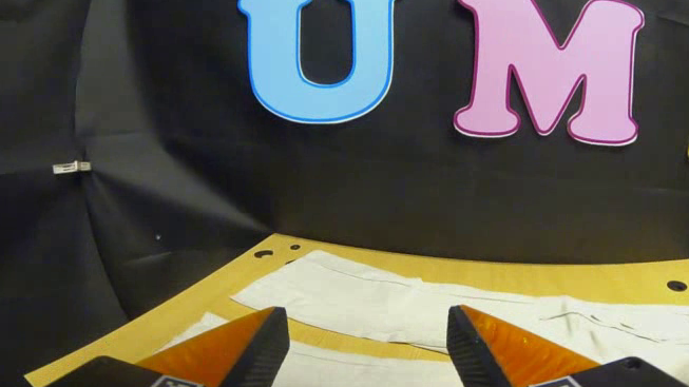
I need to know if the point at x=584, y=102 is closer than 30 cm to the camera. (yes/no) No.
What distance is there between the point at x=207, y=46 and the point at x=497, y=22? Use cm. Roughly 57.8 cm.
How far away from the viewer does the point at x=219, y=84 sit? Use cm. Roughly 64.2 cm.
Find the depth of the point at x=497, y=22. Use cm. Roughly 44.9 cm.
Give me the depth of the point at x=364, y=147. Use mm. Roughly 620 mm.
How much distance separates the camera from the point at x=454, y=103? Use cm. Roughly 53.6 cm.
